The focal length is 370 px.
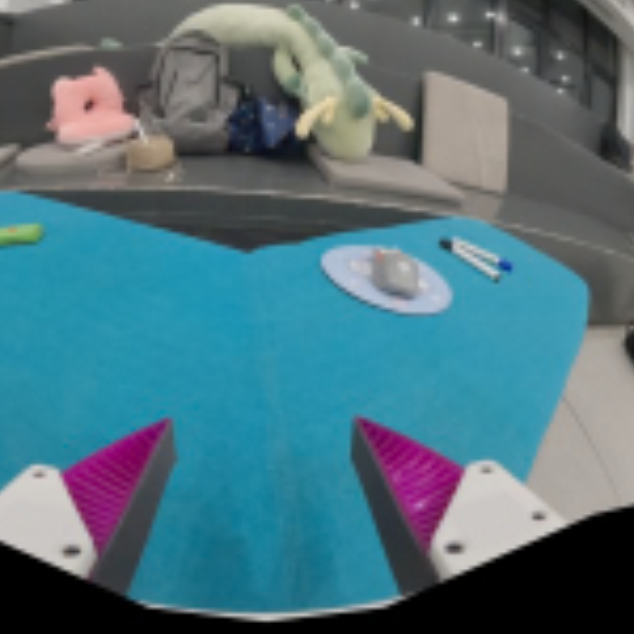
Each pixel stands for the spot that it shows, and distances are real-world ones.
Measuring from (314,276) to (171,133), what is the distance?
0.828m

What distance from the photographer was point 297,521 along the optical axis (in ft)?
0.721

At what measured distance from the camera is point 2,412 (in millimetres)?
216

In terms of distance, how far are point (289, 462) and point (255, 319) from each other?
18.2 cm

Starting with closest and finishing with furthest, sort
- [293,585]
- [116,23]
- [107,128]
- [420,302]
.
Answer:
[293,585]
[420,302]
[107,128]
[116,23]

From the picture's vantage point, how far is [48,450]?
0.210 metres

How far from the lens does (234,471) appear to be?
0.244m

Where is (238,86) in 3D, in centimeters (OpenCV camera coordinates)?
(-24.4, -77.8, 105.8)

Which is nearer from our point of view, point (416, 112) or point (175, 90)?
point (175, 90)

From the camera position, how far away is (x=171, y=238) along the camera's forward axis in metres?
0.540

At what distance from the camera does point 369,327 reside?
0.423 meters

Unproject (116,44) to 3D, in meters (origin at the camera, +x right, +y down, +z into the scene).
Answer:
(-0.920, -1.303, 1.206)

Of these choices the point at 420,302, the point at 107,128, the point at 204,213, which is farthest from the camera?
the point at 107,128

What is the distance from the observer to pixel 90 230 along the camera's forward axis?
1.718ft

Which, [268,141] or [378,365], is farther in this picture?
[268,141]

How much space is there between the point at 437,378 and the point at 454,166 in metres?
1.292

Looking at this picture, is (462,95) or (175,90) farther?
(462,95)

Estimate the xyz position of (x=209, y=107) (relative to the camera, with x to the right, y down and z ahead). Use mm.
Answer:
(-334, -678, 1026)

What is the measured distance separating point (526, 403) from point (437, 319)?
166 mm

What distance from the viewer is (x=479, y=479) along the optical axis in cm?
10.3

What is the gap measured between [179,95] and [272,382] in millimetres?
1071

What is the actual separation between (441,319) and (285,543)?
34.9 cm

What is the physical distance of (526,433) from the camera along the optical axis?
316 mm
